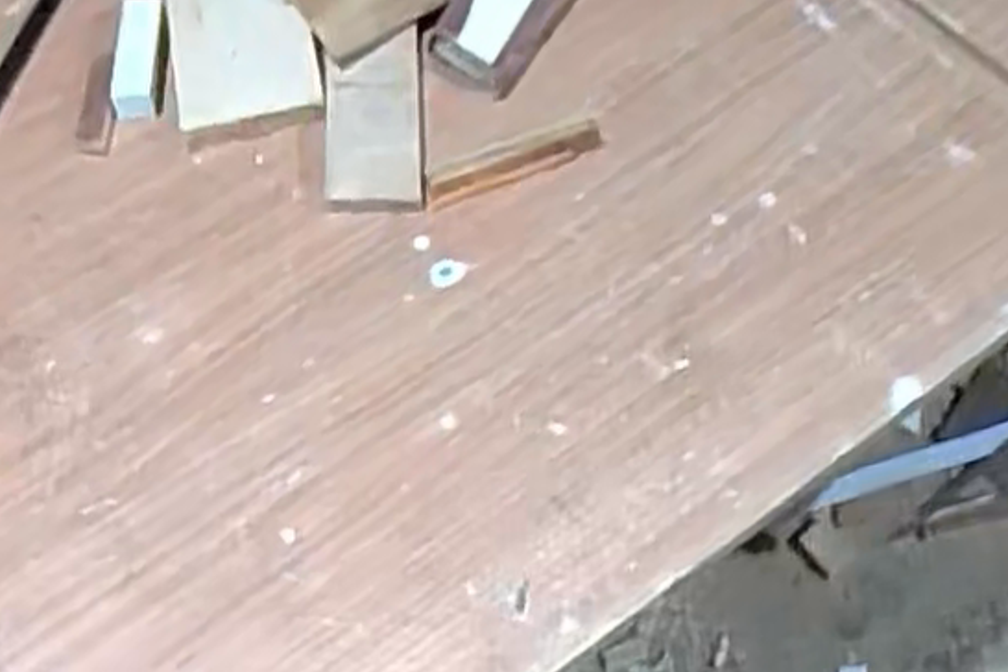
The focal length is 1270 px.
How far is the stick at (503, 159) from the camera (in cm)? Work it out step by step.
Edges: (424, 192), (601, 131)
Real size ≈ 10.0 cm
Size in pixels = sqrt((601 - 424)^2 + (192 - 131)^2) = 187 px
Depth = focal length * real size / size in pixels = 1270 * 10.0 / 187 = 67.9 cm
